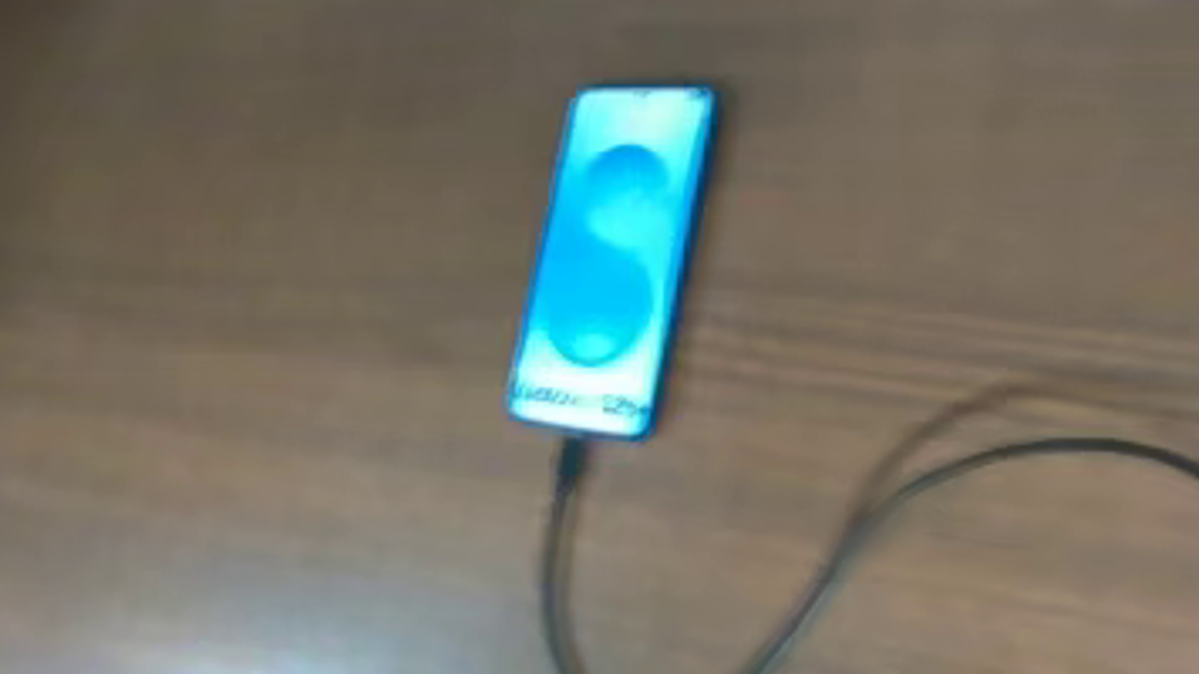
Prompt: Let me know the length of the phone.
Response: 157 mm

